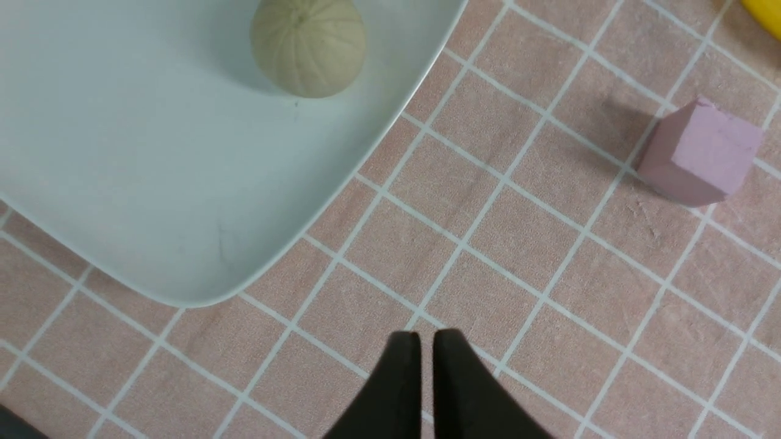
I'm curious how wide the small pink cube is. Use millimeters. Tell me briefly.
It's about 49 mm across.
